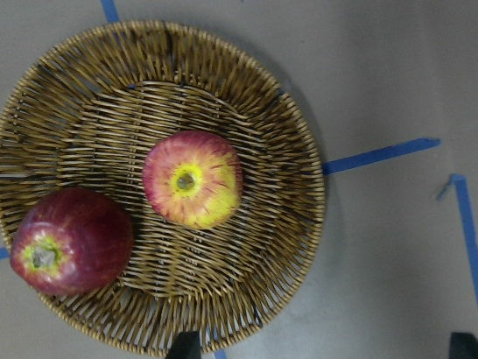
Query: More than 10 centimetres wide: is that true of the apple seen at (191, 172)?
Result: No.
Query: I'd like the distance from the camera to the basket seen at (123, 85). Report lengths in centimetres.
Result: 31.6 centimetres.
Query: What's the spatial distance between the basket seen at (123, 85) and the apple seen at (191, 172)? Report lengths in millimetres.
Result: 108 millimetres.
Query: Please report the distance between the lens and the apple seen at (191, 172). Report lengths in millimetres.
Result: 269 millimetres.
